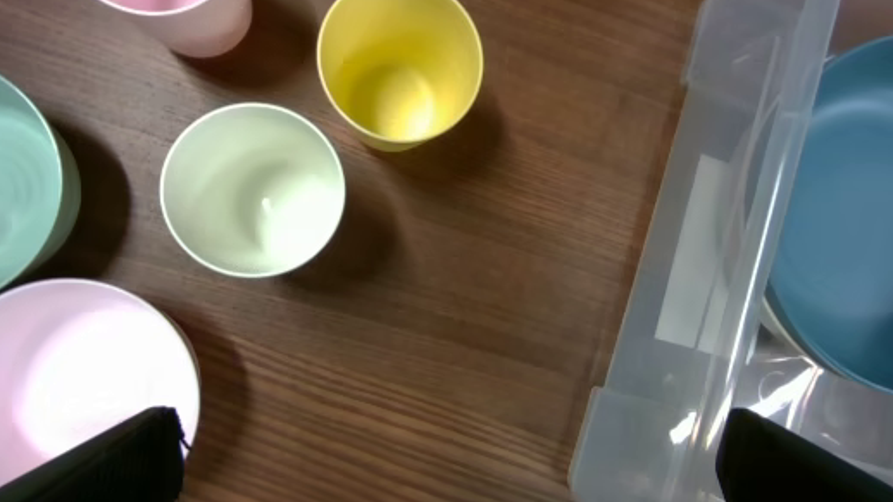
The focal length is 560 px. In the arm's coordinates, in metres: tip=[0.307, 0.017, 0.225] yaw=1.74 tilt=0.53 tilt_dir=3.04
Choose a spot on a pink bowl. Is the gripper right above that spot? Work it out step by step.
Pink bowl: at (68, 356)
Going straight down, the gripper lands at: (388, 315)
Offset right in the image ≈ -0.174 m
Offset up in the image ≈ -0.023 m
Image right, in the arm's axes = (cos(yaw), sin(yaw)) = (cos(1.74), sin(1.74)) = (-0.168, 0.986)
Image up, in the arm's axes = (-sin(yaw), cos(yaw)) = (-0.986, -0.168)
Move = offset right · image right + offset up · image up = -0.174 · (-0.168, 0.986) + (-0.023) · (-0.986, -0.168) = (0.052, -0.168) m
Target = tip + move = (0.307, 0.017) + (0.052, -0.168) = (0.359, -0.151) m
Distance to move = √(0.052² + (-0.168)²) = 0.176 m
Lined up (within 0.02 m)? 0.176 ≥ 0.02, so no
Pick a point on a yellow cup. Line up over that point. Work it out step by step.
Yellow cup: at (402, 56)
Going straight down, the gripper lands at: (388, 315)
Offset right in the image ≈ 0.005 m
Offset up in the image ≈ 0.151 m
Image right, in the arm's axes = (cos(yaw), sin(yaw)) = (cos(1.74), sin(1.74)) = (-0.168, 0.986)
Image up, in the arm's axes = (-sin(yaw), cos(yaw)) = (-0.986, -0.168)
Move = offset right · image right + offset up · image up = 0.005 · (-0.168, 0.986) + 0.151 · (-0.986, -0.168) = (-0.150, -0.020) m
Target = tip + move = (0.307, 0.017) + (-0.150, -0.020) = (0.157, -0.003) m
Distance to move = √((-0.150)² + (-0.020)²) = 0.151 m
Lined up already (within 0.02 m)? 0.151 ≥ 0.02, so no
